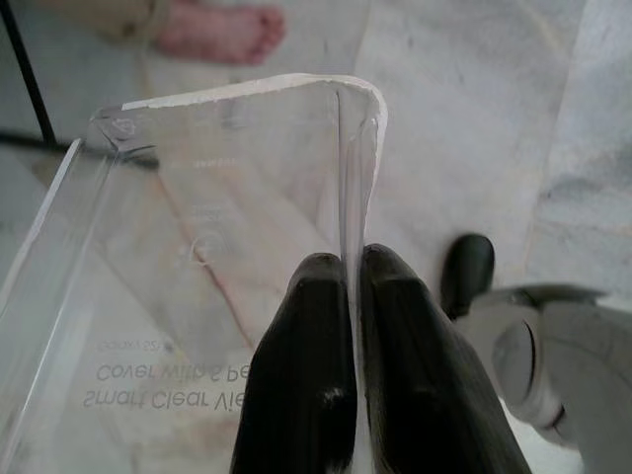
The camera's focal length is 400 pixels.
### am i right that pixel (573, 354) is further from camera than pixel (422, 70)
nope

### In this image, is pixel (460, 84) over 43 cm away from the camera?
yep

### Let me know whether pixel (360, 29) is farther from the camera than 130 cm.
nope

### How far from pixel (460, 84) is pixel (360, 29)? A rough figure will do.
19 cm

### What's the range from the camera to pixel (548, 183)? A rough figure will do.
62 cm

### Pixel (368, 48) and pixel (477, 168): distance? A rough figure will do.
27 cm

